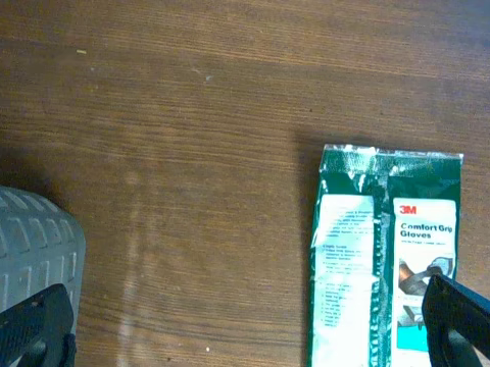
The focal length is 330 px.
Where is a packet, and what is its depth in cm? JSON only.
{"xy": [389, 190], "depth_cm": 30.1}
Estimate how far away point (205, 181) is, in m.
0.316
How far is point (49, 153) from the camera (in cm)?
31.9
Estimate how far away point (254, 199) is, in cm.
31.4
